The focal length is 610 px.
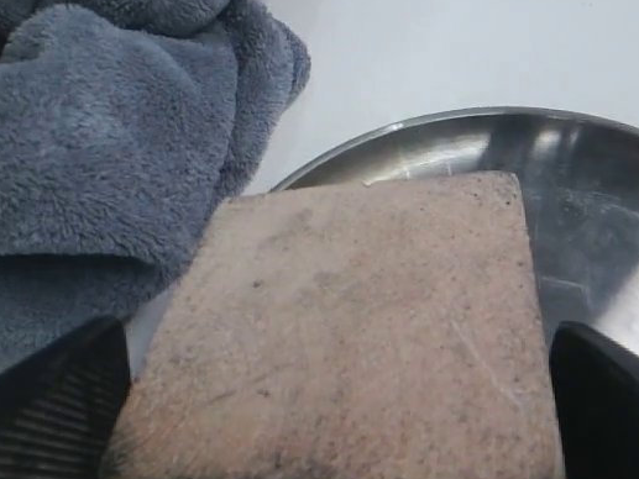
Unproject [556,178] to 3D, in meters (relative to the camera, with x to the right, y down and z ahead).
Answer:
(0.097, -0.025, 0.249)

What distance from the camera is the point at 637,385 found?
9.3 centimetres

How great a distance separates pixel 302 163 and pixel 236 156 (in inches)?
1.23

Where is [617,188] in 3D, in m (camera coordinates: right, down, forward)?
(0.119, -0.021, 0.243)

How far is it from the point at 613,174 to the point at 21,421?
0.749 ft

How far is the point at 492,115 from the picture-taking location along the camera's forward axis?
0.824 feet

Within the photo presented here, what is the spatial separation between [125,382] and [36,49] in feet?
0.413

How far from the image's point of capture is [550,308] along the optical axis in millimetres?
235

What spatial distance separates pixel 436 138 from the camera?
256 mm

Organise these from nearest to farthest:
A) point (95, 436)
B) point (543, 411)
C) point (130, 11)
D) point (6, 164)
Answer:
point (543, 411) → point (95, 436) → point (6, 164) → point (130, 11)

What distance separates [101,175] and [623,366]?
0.154 m

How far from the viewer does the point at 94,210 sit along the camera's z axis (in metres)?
0.191

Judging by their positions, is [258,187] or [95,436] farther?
[258,187]

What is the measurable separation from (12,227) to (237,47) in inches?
5.43

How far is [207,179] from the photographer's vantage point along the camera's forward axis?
0.766ft

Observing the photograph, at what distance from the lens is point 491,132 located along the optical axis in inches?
9.94

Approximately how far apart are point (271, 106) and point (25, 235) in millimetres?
120

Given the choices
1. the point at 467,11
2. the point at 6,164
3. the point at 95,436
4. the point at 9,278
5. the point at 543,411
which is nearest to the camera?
the point at 543,411

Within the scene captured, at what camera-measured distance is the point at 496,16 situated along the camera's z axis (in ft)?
0.950

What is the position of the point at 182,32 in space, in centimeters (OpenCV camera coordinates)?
(-6.0, -9.0, 26.6)

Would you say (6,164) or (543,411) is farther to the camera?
(6,164)

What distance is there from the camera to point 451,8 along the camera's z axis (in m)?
0.295

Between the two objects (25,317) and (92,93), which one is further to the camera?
(25,317)
